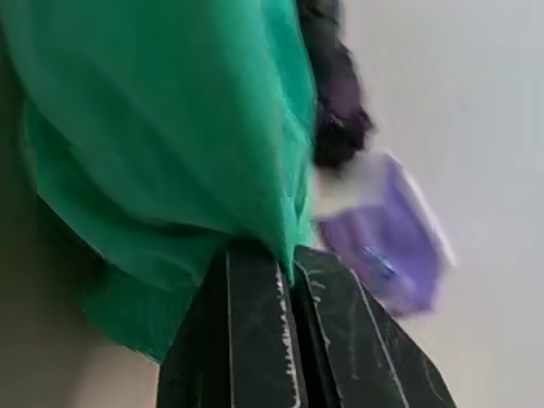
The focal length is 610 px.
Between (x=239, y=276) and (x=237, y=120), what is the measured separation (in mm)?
20

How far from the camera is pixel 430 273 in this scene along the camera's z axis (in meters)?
0.524

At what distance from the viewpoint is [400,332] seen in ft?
0.229

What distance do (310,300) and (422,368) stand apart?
14mm

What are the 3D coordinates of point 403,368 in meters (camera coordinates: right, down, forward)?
(0.014, 0.018, 0.066)

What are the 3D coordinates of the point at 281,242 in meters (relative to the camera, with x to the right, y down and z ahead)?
(0.001, 0.005, 0.078)

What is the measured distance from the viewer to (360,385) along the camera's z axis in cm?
6.2

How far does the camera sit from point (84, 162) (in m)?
0.101

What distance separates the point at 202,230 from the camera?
91 mm

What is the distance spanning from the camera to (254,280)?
0.073 metres

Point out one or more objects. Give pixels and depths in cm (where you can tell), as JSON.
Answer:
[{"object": "dark folded umbrella", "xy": [318, 36], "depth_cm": 54.9}, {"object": "shorts", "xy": [149, 81]}]

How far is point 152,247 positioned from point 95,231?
0.015m

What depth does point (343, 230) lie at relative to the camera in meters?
0.487

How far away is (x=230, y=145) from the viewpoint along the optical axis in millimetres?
79
